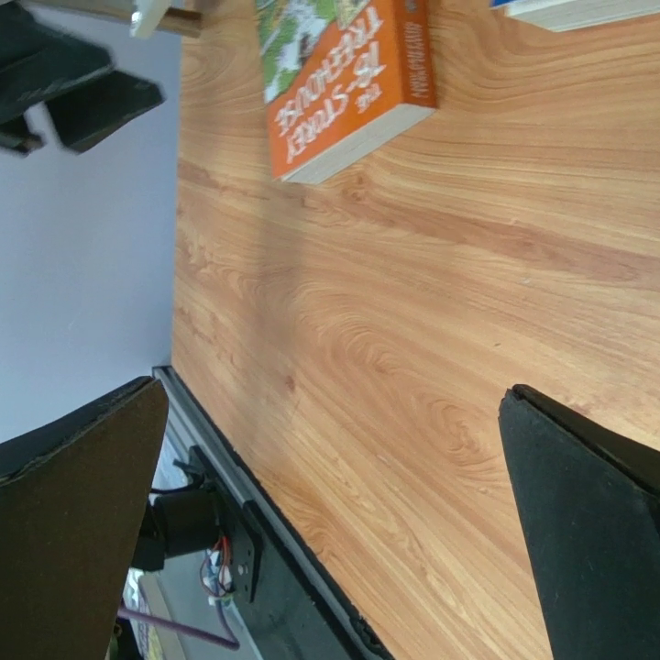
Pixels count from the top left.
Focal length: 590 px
lateral delta fingertips to the orange-green book near (x=346, y=76) To be in line with the orange-green book near (x=346, y=76), the fingertips should slide 0.009 metres to the right.
